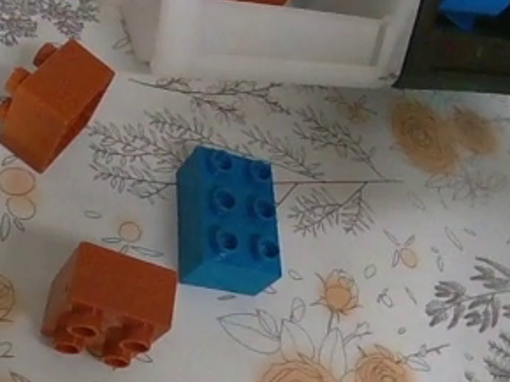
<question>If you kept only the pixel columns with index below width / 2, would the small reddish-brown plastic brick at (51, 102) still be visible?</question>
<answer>Yes.</answer>
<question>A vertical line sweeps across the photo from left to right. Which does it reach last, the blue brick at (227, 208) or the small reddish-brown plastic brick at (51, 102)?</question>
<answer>The blue brick.</answer>
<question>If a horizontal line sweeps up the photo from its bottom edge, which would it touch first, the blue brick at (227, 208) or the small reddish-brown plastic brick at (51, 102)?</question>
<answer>The blue brick.</answer>
